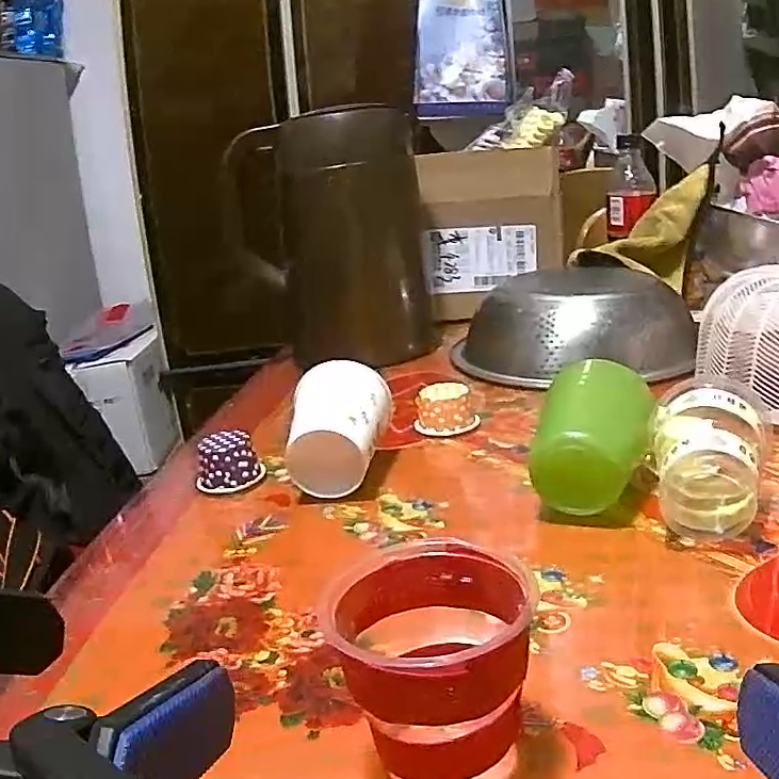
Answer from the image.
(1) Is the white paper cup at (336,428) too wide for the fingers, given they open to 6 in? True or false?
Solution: false
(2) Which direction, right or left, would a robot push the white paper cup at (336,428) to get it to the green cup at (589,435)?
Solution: right
